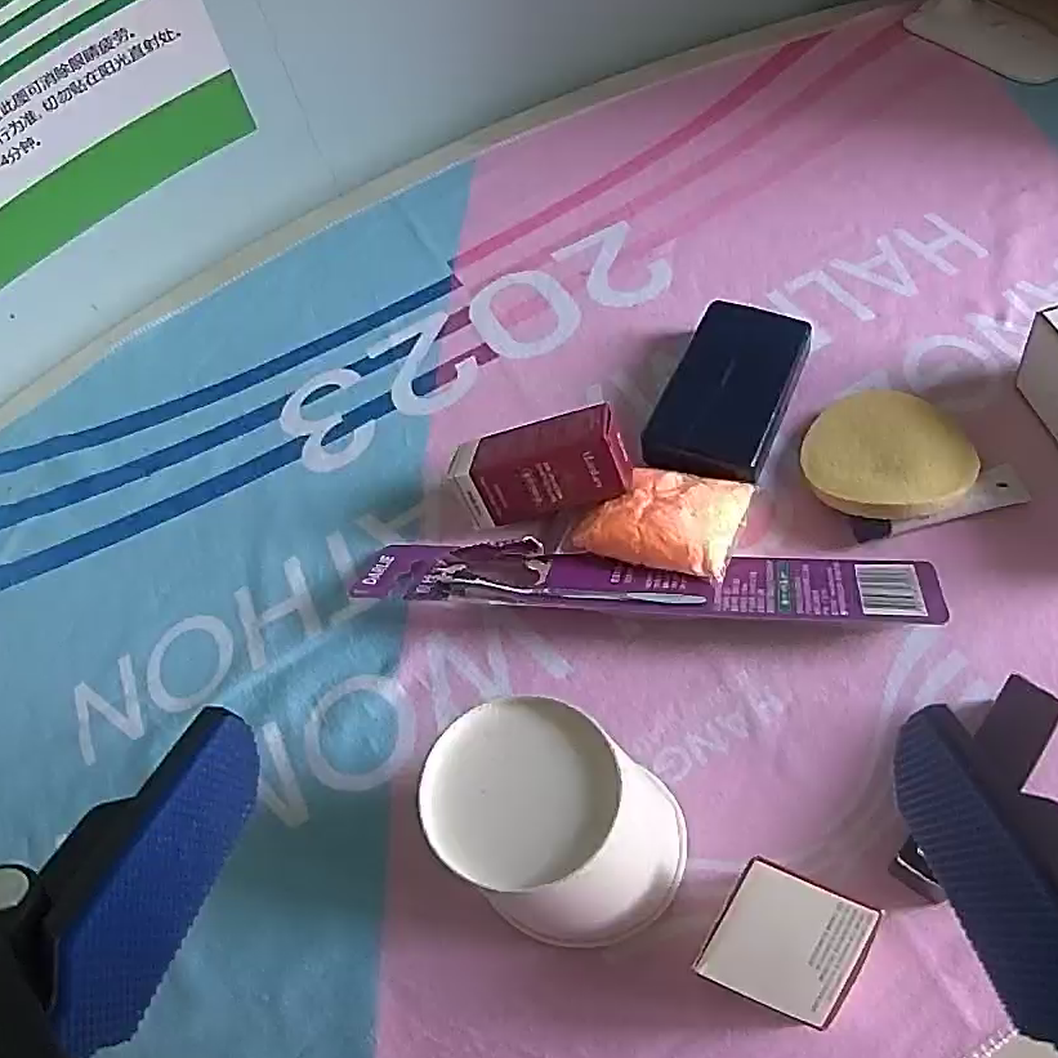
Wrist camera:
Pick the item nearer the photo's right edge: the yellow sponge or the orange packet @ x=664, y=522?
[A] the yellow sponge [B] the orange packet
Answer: [A]
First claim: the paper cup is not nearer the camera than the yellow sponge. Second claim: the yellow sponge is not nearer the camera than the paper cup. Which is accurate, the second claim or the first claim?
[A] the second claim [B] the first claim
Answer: [A]
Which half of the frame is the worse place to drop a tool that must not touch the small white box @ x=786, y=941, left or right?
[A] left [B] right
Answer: [B]
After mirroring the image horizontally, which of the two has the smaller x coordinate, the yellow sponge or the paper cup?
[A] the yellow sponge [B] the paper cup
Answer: [A]
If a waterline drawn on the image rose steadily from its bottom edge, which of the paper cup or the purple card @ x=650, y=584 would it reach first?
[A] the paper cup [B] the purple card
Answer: [A]
